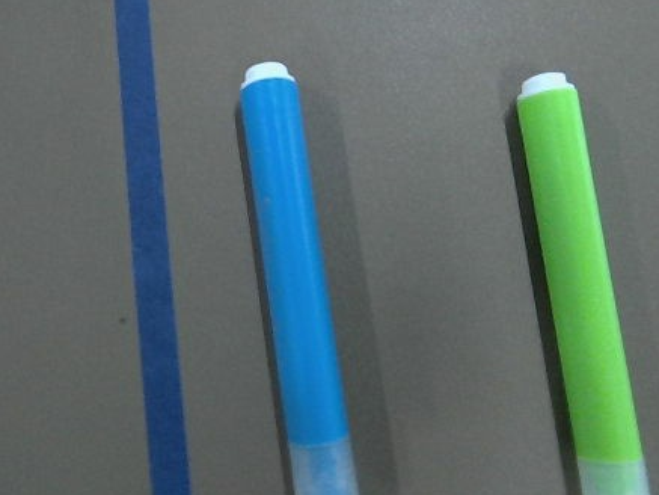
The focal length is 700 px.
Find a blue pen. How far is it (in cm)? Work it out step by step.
Location: (294, 285)
Opposite edges: (265, 301), (328, 292)
Apparent span = sqrt((328 - 265)^2 + (301 - 292)^2) = 64 px
True span: about 1.6 cm
Distance = focal length * true span / apparent span = 700 * 1.6 / 64 = 17.5 cm
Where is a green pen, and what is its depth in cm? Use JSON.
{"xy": [581, 285], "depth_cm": 17.3}
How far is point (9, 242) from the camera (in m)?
0.192
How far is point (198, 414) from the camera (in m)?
0.181
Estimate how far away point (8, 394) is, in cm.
18.4
